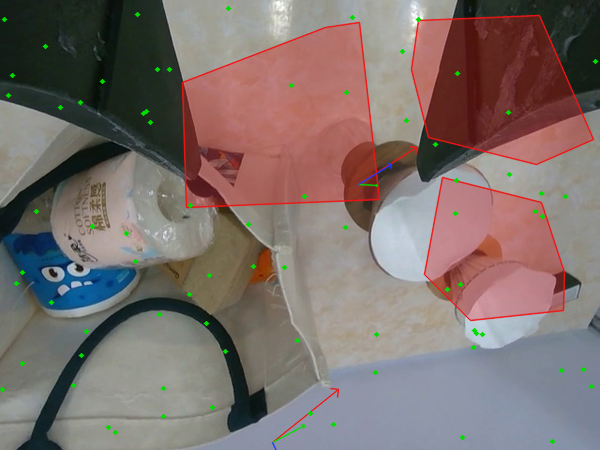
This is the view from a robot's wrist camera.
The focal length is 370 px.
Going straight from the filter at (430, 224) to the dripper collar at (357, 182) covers 8cm.
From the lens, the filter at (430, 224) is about 33cm away.
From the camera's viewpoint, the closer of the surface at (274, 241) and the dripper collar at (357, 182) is the surface at (274, 241).
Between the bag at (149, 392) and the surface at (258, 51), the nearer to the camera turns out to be the bag at (149, 392).
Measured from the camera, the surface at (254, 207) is 29cm away.
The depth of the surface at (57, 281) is 37cm.
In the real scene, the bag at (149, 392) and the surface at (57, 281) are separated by 15cm, point to point.
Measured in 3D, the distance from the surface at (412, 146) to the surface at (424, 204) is 6cm.
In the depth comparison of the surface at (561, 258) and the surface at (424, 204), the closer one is the surface at (424, 204).
